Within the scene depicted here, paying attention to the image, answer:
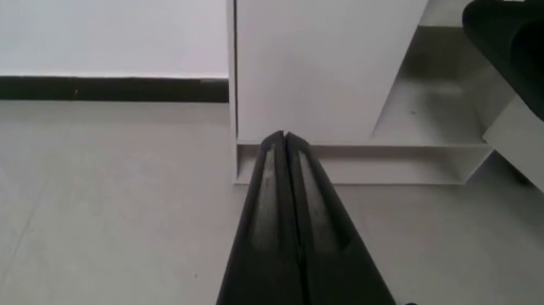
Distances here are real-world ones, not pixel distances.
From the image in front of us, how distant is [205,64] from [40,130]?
433 mm

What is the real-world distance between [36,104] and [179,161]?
1.390ft

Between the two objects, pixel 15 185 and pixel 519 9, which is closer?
pixel 519 9

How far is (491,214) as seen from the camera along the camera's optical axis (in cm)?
79.8

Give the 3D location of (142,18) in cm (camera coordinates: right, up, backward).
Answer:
(-28.3, 29.2, -74.3)

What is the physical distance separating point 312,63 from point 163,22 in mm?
402

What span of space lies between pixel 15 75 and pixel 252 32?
2.264ft

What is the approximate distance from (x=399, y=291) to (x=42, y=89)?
3.084 feet

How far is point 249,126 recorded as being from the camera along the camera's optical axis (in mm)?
626

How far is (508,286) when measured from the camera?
0.695m

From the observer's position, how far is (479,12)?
1.454ft

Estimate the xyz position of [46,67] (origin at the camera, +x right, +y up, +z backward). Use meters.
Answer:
(-0.548, 0.207, -0.808)

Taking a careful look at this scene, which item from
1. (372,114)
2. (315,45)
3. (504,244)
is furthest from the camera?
(504,244)

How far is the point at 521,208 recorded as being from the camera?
81.7 cm

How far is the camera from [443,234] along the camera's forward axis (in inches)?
29.67

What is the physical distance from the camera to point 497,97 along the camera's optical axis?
69.3 cm

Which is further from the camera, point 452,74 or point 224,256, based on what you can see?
point 452,74

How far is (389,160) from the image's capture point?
836 mm

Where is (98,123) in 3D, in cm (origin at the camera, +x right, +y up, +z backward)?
(-43.4, 7.3, -83.9)

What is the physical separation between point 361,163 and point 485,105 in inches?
10.96

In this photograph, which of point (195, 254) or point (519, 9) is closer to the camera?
point (519, 9)

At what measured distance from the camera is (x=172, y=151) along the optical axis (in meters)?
0.811

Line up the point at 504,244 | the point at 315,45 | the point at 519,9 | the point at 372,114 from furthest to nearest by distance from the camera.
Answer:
the point at 504,244, the point at 372,114, the point at 315,45, the point at 519,9
